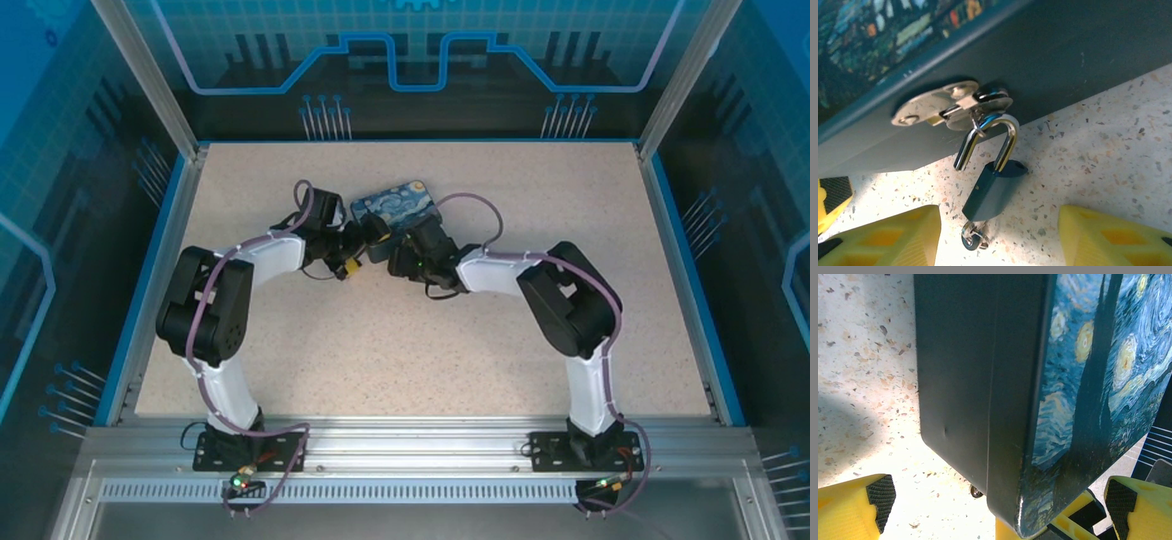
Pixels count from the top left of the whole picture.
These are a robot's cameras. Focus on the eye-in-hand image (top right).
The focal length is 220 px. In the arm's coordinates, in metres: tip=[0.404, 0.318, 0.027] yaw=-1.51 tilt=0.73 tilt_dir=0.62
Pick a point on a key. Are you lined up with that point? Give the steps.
Key: at (974, 237)
Going straight down, the gripper lands at: (998, 215)
Offset right in the image ≈ -0.019 m
Offset up in the image ≈ -0.015 m
Image right, in the arm's axes = (cos(yaw), sin(yaw)) = (cos(-1.51), sin(-1.51)) = (0.061, -0.998)
Image up, in the arm's axes = (-sin(yaw), cos(yaw)) = (0.998, 0.061)
Move = offset right · image right + offset up · image up = -0.019 · (0.061, -0.998) + (-0.015) · (0.998, 0.061) = (-0.016, 0.018) m
Goal = tip + move = (0.404, 0.318) + (-0.016, 0.018) = (0.388, 0.336) m
Length of the move = √((-0.016)² + 0.018²) = 0.024 m
Lined up (within 0.02 m)? 0.024 ≥ 0.02, so no
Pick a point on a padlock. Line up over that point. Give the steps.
Padlock: at (992, 194)
Going straight down, the gripper lands at: (998, 215)
Offset right in the image ≈ 0.003 m
Offset up in the image ≈ 0.010 m
Image right, in the arm's axes = (cos(yaw), sin(yaw)) = (cos(-1.51), sin(-1.51)) = (0.061, -0.998)
Image up, in the arm's axes = (-sin(yaw), cos(yaw)) = (0.998, 0.061)
Move = offset right · image right + offset up · image up = 0.003 · (0.061, -0.998) + 0.010 · (0.998, 0.061) = (0.010, -0.002) m
Goal = tip + move = (0.404, 0.318) + (0.010, -0.002) = (0.414, 0.316) m
Length of the move = √(0.010² + (-0.002)²) = 0.010 m
Lined up to begin with (within 0.02 m)? 0.010 < 0.02, so yes
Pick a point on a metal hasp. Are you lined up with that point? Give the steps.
Metal hasp: at (948, 105)
Going straight down, the gripper lands at: (998, 215)
Offset right in the image ≈ 0.010 m, ignoring height (the point only appears left of the landing spot because of the viewpoint)
Offset up in the image ≈ 0.035 m
Image right, in the arm's axes = (cos(yaw), sin(yaw)) = (cos(-1.51), sin(-1.51)) = (0.061, -0.998)
Image up, in the arm's axes = (-sin(yaw), cos(yaw)) = (0.998, 0.061)
Move = offset right · image right + offset up · image up = 0.010 · (0.061, -0.998) + 0.035 · (0.998, 0.061) = (0.036, -0.008) m
Goal = tip + move = (0.404, 0.318) + (0.036, -0.008) = (0.440, 0.310) m
Length of the move = √(0.036² + (-0.008)²) = 0.037 m
Lined up (within 0.02 m)? 0.037 ≥ 0.02, so no
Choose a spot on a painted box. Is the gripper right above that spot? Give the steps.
Painted box: at (1083, 61)
Going straight down, the gripper lands at: (998, 215)
Offset right in the image ≈ 0.039 m
Offset up in the image ≈ 0.049 m
Image right, in the arm's axes = (cos(yaw), sin(yaw)) = (cos(-1.51), sin(-1.51)) = (0.061, -0.998)
Image up, in the arm's axes = (-sin(yaw), cos(yaw)) = (0.998, 0.061)
Move = offset right · image right + offset up · image up = 0.039 · (0.061, -0.998) + 0.049 · (0.998, 0.061) = (0.051, -0.036) m
Goal = tip + move = (0.404, 0.318) + (0.051, -0.036) = (0.455, 0.282) m
Length of the move = √(0.051² + (-0.036)²) = 0.062 m
Lined up (within 0.02 m)? 0.062 ≥ 0.02, so no
